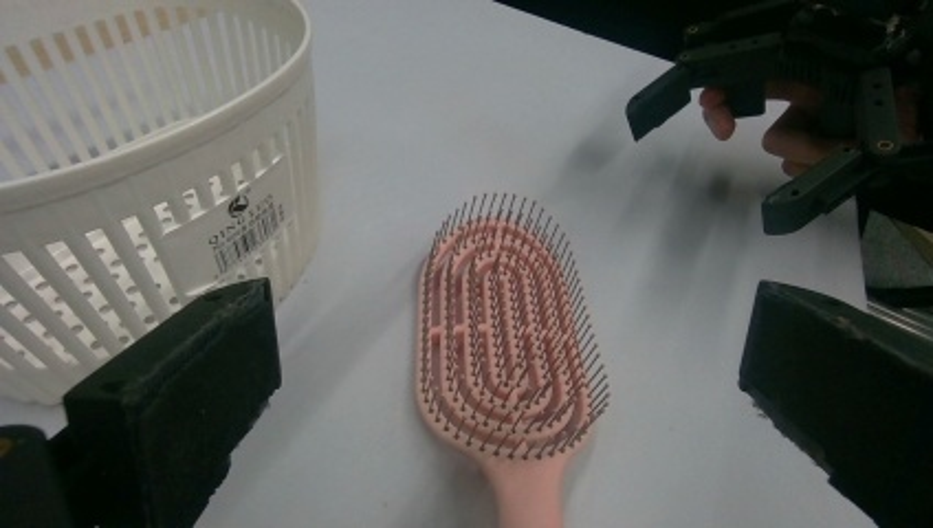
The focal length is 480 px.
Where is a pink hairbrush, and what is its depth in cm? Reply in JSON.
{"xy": [513, 388], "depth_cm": 18.5}
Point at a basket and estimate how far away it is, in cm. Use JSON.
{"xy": [159, 192], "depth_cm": 12.4}
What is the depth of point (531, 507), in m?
0.149
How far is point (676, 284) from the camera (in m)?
0.257
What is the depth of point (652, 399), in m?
0.208
